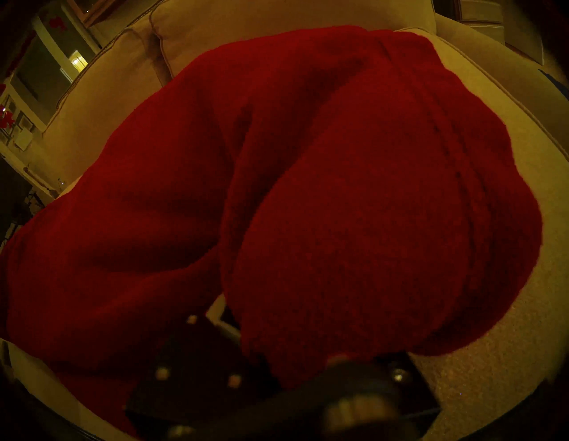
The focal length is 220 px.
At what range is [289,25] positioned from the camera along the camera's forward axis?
363mm

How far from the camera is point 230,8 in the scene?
36.1 centimetres

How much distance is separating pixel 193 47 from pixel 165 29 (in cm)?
9.8

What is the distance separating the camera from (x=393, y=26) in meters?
0.339

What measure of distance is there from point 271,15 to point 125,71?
1.273 feet

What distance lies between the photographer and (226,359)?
0.211 feet

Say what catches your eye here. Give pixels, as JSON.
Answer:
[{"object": "blanket", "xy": [277, 184]}]

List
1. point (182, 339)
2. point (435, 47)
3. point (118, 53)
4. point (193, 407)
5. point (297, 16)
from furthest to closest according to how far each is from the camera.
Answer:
point (118, 53), point (297, 16), point (435, 47), point (182, 339), point (193, 407)

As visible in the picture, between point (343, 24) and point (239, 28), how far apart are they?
205 millimetres

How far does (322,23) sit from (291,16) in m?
0.060

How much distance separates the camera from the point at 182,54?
0.436 m

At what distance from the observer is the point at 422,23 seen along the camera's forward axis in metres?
0.334

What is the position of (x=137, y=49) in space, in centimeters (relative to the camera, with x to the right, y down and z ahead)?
(-35.9, -42.4, 44.3)

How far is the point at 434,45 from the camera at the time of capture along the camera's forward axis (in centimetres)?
26.1

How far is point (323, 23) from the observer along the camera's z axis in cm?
35.3

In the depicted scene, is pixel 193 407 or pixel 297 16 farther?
pixel 297 16

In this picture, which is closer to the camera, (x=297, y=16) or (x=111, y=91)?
(x=297, y=16)

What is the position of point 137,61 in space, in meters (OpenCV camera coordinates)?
(-0.359, -0.394, 0.454)
